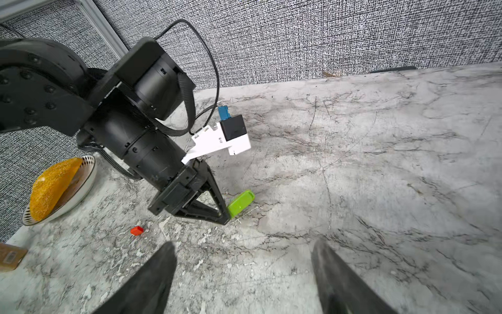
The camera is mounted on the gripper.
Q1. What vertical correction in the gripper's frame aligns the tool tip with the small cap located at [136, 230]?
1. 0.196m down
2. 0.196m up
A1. 1.

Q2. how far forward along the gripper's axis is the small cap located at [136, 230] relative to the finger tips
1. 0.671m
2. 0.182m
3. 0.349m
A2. 2.

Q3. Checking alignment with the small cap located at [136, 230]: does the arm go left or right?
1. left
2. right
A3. 1.

